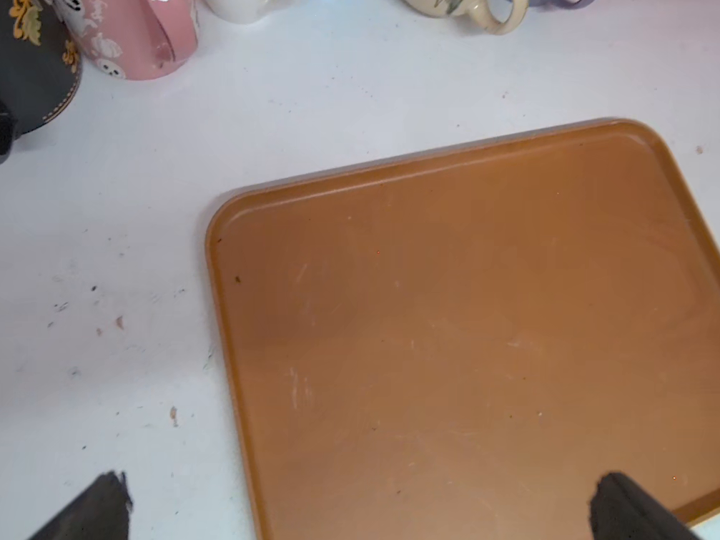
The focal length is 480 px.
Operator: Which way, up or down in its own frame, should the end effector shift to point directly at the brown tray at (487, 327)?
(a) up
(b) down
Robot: (b) down
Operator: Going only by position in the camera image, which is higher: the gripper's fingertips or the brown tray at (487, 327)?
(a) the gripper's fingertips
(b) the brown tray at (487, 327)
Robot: (b) the brown tray at (487, 327)
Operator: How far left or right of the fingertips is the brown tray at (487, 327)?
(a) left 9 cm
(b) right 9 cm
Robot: (b) right 9 cm
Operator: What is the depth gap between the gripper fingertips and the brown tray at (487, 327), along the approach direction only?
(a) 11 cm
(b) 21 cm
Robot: (b) 21 cm
